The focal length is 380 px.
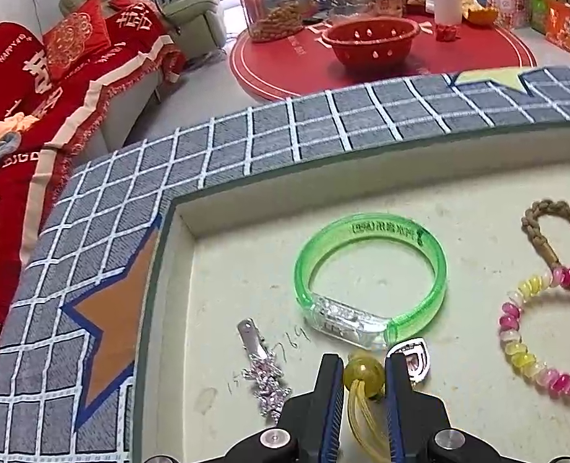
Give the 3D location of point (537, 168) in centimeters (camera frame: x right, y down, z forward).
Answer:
(16.6, -4.7, 21.4)

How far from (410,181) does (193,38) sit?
229.3 centimetres

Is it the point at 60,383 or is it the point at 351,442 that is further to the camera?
the point at 60,383

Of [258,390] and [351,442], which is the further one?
[258,390]

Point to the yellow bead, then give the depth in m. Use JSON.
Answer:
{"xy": [365, 379], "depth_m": 0.121}

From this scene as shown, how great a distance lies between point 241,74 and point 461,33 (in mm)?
516

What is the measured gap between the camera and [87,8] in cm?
156.5

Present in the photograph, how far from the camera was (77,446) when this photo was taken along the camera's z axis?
170 millimetres

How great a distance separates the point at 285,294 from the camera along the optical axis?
198 mm

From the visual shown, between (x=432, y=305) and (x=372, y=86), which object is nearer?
(x=432, y=305)

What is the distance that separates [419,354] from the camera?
149 millimetres

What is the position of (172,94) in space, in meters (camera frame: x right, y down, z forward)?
(-0.691, -0.811, 2.112)

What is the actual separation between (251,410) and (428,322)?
0.09 meters

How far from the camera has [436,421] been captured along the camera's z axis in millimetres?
76

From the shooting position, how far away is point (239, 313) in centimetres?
19.9

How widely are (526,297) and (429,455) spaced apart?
0.11 metres

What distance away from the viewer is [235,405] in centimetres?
16.3

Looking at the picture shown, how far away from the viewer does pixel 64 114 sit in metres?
1.09
